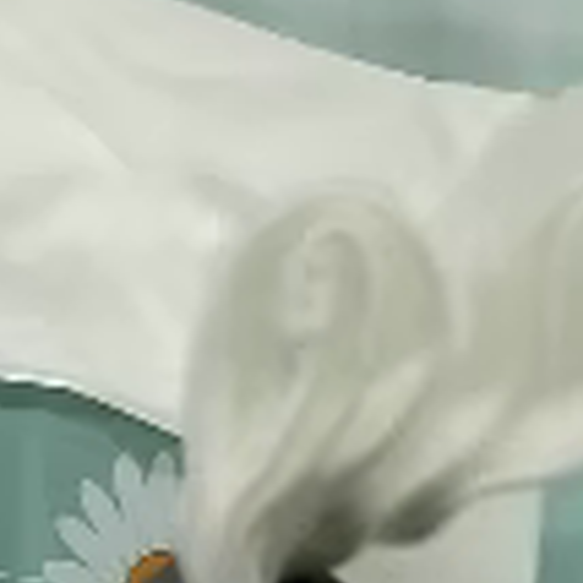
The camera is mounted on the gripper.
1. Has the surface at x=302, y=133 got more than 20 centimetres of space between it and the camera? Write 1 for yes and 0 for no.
1
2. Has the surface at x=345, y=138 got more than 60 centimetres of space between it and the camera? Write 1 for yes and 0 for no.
0
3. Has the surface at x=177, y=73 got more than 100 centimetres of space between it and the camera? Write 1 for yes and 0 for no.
0
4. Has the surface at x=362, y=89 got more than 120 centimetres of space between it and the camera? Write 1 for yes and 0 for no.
0
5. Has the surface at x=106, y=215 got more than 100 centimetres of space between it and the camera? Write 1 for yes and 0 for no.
0
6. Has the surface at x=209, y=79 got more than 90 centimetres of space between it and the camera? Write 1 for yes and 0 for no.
0
